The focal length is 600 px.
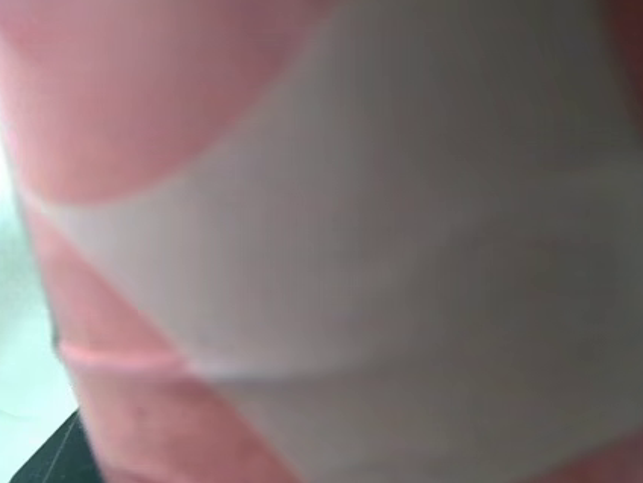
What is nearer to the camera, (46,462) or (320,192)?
(46,462)

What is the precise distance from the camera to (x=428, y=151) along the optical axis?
0.088m

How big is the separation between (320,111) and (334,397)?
0.041m

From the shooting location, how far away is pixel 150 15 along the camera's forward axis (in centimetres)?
9.5

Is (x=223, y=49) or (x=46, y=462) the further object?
(x=223, y=49)

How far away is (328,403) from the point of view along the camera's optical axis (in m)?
0.077

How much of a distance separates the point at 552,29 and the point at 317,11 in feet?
0.109

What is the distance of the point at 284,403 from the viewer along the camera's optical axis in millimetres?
77

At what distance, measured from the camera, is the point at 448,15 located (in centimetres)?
8.5

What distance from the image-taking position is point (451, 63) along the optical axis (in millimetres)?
85

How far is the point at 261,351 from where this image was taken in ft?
0.285

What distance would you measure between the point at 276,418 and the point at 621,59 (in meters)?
0.071

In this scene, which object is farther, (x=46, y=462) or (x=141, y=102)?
(x=141, y=102)

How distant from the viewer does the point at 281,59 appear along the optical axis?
90mm

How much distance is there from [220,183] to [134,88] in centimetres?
2.1

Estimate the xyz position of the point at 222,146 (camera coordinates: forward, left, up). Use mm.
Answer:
(95, 15, 15)

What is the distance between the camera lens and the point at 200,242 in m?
0.096

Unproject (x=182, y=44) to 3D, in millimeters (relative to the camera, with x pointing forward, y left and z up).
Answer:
(94, 21, 30)

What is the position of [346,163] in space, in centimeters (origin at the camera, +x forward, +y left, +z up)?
(9.0, -0.4, 1.1)
